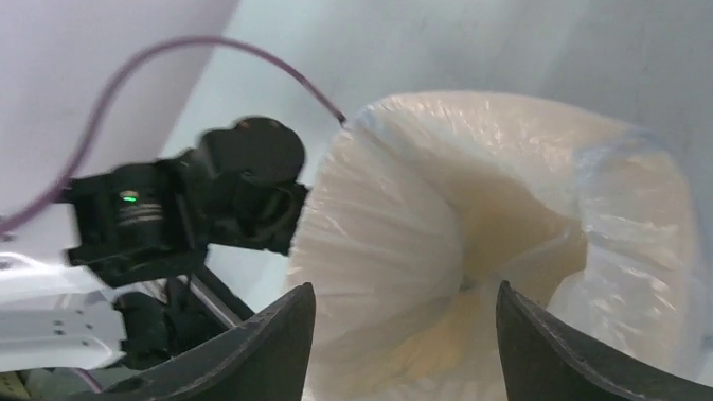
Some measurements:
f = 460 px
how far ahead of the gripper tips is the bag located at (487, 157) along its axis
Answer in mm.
About 127 mm, forward only.

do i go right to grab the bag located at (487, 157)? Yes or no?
Yes

